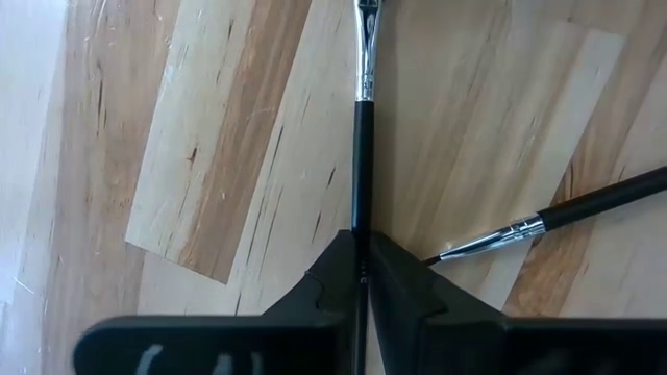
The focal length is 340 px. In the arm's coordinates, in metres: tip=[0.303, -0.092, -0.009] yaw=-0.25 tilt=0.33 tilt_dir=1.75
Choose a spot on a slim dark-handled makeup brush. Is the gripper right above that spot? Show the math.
Slim dark-handled makeup brush: pixel (640, 186)
Going straight down, the gripper lands at: (367, 249)
Offset right in the picture: about 0.073 m
Offset up in the picture: about 0.021 m
Picture right, in the arm's axes = (cos(yaw), sin(yaw)) = (cos(-0.25), sin(-0.25)) = (0.969, -0.247)
Picture up, in the arm's axes = (-sin(yaw), cos(yaw)) = (0.247, 0.969)
Move = offset right * picture right + offset up * picture up = 0.073 * (0.969, -0.247) + 0.021 * (0.247, 0.969) = (0.076, 0.002) m
Goal = tip + move = (0.303, -0.092) + (0.076, 0.002) = (0.379, -0.090) m
Distance to move = sqrt(0.076^2 + 0.002^2) = 0.076 m
Lined up (within 0.02 m)? 0.076 >= 0.02, so no
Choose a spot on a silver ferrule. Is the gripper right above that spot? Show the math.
Silver ferrule: pixel (526, 228)
Going straight down, the gripper lands at: (367, 249)
Offset right in the picture: about 0.046 m
Offset up in the picture: about 0.009 m
Picture right, in the arm's axes = (cos(yaw), sin(yaw)) = (cos(-0.25), sin(-0.25)) = (0.969, -0.247)
Picture up, in the arm's axes = (-sin(yaw), cos(yaw)) = (0.247, 0.969)
Move = offset right * picture right + offset up * picture up = 0.046 * (0.969, -0.247) + 0.009 * (0.247, 0.969) = (0.047, -0.003) m
Goal = tip + move = (0.303, -0.092) + (0.047, -0.003) = (0.350, -0.095) m
Distance to move = sqrt(0.047^2 + (-0.003)^2) = 0.047 m
Lined up (within 0.02 m)? 0.047 >= 0.02, so no
